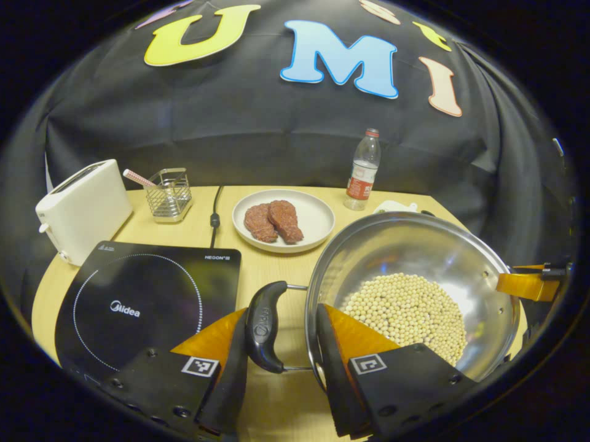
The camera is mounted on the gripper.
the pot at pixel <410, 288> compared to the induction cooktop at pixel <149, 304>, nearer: The induction cooktop.
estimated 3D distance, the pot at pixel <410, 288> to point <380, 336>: 6.3 in.
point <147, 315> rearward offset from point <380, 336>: 2.7 in.
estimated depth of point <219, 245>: 13.8 in.
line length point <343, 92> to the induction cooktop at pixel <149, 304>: 26.8 in.
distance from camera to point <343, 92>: 17.3 in.
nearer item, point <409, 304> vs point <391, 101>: Point <409, 304>.
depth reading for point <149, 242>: 13.0 in.
